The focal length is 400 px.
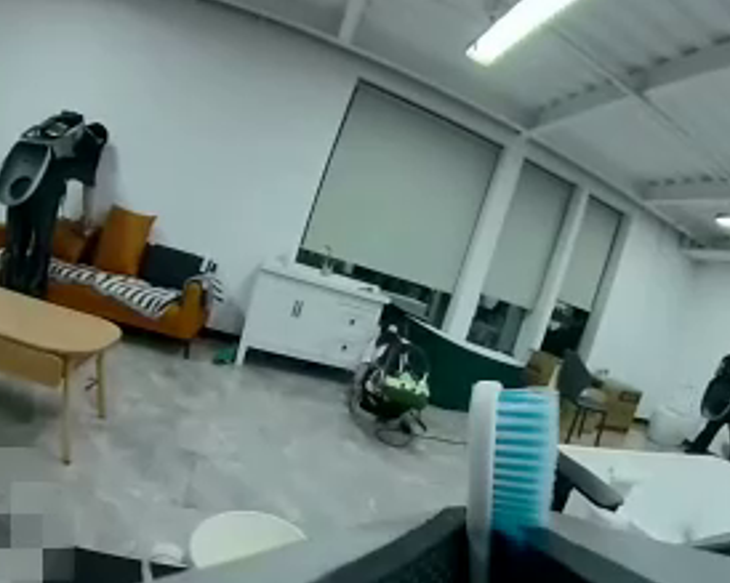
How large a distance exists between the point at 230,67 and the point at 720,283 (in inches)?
237.50

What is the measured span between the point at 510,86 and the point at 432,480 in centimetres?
330.7

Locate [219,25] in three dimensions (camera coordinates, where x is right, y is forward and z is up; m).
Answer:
(-1.354, 3.251, 2.285)

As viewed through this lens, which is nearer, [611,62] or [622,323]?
[611,62]

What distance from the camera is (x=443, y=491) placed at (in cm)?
196.4

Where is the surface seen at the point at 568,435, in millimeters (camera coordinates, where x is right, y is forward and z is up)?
(1828, 3229, -1343)

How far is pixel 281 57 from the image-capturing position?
339.9cm

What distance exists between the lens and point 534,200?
158.18 inches

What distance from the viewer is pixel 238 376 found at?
112.50 inches

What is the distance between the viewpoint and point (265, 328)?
10.131 ft

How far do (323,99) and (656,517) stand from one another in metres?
3.792

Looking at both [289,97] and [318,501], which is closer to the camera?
[318,501]

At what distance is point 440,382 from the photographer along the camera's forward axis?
334.8 centimetres

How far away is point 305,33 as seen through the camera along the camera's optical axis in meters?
3.405

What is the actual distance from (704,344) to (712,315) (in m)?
0.413

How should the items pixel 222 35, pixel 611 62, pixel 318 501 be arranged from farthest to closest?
pixel 222 35 → pixel 611 62 → pixel 318 501

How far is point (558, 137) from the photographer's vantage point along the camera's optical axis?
3677 millimetres

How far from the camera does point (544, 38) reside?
2.403m

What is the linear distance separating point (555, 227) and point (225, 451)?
3848 mm

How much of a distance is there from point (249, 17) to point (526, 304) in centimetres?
391.7

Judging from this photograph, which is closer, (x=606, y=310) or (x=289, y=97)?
(x=289, y=97)

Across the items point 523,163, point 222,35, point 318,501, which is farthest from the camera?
point 523,163

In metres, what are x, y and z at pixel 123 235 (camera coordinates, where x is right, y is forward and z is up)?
(-1.915, 3.134, 0.446)
